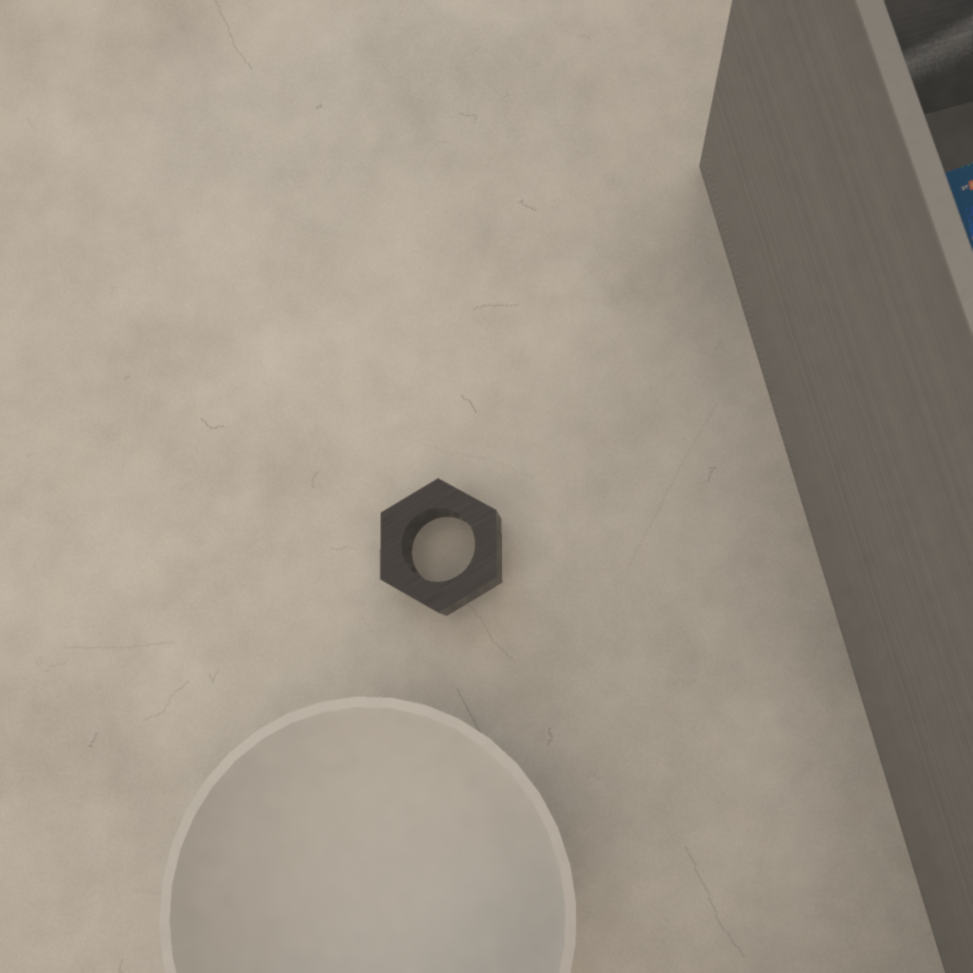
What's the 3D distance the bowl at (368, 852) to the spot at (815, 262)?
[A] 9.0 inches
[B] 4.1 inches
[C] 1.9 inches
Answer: [A]
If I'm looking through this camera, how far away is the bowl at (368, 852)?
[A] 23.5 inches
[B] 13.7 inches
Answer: [B]
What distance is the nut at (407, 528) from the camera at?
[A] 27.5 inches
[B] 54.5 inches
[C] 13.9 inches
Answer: [C]
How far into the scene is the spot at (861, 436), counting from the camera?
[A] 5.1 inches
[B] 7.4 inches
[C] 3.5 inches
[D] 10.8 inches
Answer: [D]
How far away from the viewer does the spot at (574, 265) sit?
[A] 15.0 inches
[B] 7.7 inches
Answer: [A]
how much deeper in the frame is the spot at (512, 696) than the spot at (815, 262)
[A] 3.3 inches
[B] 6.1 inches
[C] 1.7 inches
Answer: [A]
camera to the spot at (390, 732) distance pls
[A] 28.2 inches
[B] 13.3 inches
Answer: [B]
